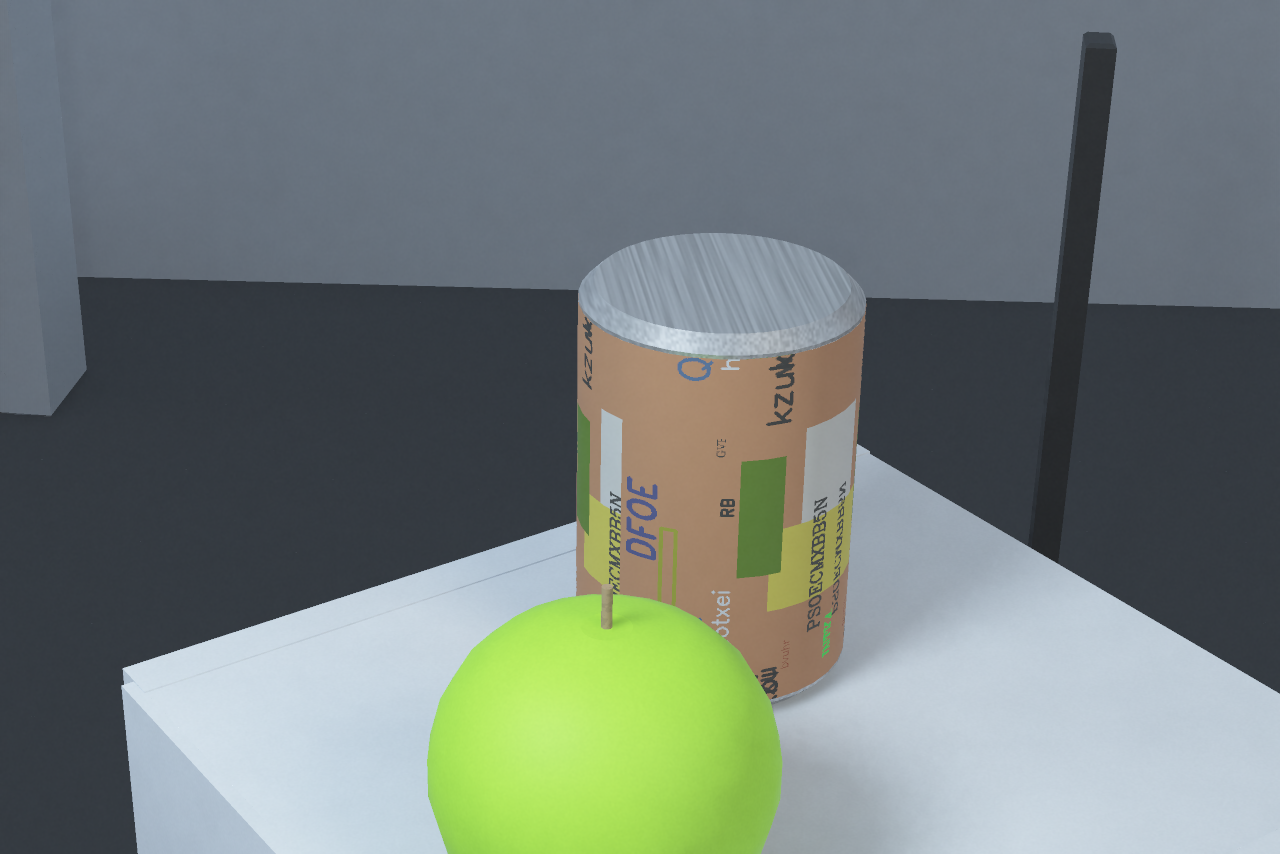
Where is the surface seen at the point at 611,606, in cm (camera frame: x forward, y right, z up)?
(50.3, -0.6, -3.9)

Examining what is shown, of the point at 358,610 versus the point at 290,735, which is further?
the point at 358,610

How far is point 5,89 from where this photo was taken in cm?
324.2

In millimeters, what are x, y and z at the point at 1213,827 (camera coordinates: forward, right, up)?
(568, 142, -99)

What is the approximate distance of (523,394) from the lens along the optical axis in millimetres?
3573

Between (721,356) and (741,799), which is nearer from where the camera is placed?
(741,799)

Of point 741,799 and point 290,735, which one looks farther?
point 290,735

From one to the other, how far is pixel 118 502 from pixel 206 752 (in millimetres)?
2721

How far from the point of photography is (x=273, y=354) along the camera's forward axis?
3688mm

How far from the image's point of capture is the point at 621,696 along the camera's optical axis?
0.49 m

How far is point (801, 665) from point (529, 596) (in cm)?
9.3

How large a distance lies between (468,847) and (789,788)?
110 millimetres

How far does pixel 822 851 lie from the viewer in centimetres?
55.7

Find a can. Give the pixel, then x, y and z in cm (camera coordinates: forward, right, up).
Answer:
(723, 441), at (56.9, 2.1, -0.4)

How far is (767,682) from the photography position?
0.60 m

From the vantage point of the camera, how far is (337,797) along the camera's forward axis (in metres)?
0.57

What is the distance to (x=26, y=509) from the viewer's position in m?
3.21
